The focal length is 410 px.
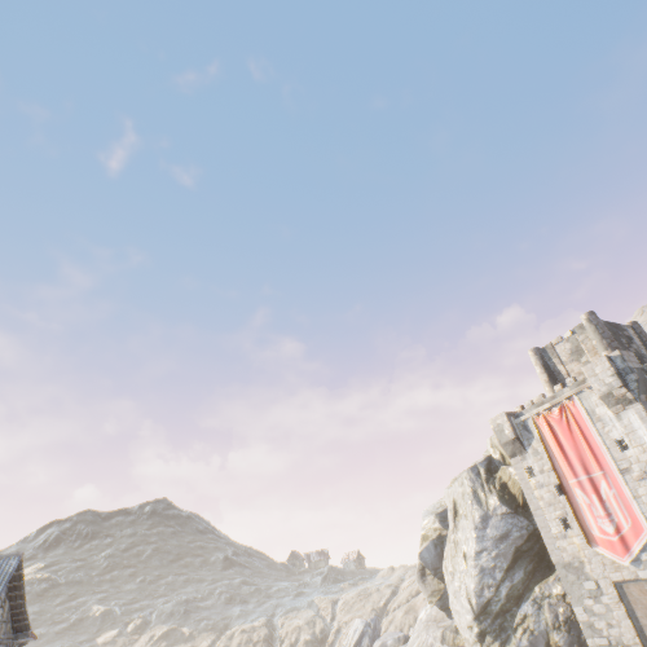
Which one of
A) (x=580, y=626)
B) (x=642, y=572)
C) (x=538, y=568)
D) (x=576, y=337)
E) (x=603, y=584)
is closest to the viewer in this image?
(x=642, y=572)

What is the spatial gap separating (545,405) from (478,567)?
12.7 meters

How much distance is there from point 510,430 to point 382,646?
28665 mm

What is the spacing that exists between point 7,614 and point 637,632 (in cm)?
2998

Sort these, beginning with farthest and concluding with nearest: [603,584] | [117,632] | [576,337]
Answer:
[117,632] > [576,337] > [603,584]

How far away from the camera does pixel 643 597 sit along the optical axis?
20.5 meters

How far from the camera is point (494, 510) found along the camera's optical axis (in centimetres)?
2940

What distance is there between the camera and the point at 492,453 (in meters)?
34.2

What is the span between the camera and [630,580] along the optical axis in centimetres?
2113

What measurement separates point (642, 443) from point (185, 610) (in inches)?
3193

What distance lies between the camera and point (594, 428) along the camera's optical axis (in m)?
23.6

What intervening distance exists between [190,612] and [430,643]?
57743 mm

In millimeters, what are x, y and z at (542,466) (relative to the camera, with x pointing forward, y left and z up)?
(26015, -13979, -9273)

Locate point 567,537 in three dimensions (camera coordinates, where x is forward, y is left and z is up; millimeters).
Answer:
(24040, -14517, -12889)

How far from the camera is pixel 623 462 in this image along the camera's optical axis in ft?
72.7

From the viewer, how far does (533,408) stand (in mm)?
27142

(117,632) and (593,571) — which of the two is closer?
(593,571)

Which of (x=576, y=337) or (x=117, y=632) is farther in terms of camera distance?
(x=117, y=632)

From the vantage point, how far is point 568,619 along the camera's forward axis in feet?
80.3

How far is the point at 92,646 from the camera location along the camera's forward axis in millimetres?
62411

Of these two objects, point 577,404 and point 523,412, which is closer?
point 577,404

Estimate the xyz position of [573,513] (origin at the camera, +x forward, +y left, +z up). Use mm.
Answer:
(23738, -14657, -11239)

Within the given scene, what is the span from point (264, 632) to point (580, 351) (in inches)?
2395
